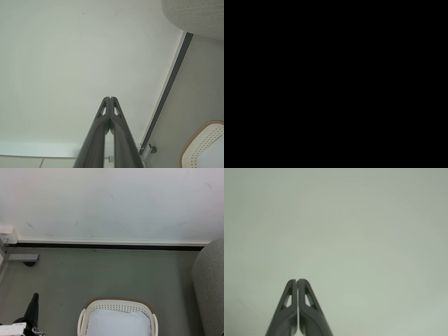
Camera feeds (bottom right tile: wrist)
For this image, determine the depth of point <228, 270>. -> That's 69.6 centimetres.
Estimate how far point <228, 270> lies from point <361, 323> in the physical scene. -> My estimate is 74.3 centimetres.
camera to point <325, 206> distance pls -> That's 68.4 centimetres.
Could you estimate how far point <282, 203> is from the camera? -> Point <282, 203> sits about 64.5 centimetres away.
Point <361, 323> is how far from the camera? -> That's 94.7 centimetres.
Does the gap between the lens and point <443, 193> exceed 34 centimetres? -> yes
